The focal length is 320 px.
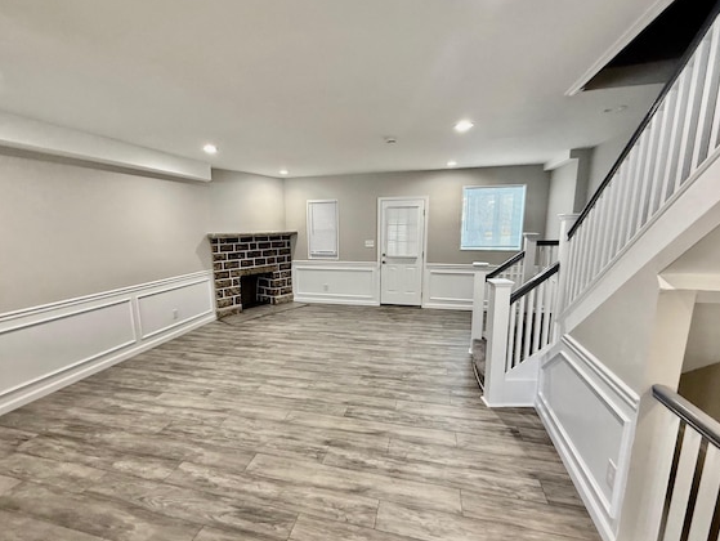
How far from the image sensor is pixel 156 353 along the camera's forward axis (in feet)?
12.9

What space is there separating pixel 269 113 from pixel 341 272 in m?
4.04

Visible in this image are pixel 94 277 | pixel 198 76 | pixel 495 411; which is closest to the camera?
pixel 198 76

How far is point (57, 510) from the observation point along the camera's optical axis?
1683 millimetres

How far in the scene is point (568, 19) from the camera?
5.12 ft

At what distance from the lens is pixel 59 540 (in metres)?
1.52

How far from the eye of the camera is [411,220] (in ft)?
20.0

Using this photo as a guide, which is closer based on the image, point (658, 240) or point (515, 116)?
point (658, 240)

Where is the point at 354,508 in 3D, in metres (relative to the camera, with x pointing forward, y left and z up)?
(1.75, 0.03, -1.33)

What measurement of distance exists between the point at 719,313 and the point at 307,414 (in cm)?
259

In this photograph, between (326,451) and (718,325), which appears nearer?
(718,325)

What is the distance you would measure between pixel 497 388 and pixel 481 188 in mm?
3909

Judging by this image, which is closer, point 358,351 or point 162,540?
point 162,540

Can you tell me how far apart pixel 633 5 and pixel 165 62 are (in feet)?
7.53

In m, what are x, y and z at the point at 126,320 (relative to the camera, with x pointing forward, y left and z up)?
(3.76, 2.82, -0.60)

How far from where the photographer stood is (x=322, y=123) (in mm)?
2994

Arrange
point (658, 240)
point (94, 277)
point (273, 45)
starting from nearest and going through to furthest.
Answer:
point (658, 240)
point (273, 45)
point (94, 277)

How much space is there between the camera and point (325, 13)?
4.80 feet

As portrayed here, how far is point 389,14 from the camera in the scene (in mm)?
1490

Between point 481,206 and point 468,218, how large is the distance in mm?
283

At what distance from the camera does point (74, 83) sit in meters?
2.05

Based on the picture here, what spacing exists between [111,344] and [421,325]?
13.5 feet

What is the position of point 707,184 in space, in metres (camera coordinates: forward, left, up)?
(1.19, -1.20, 0.29)
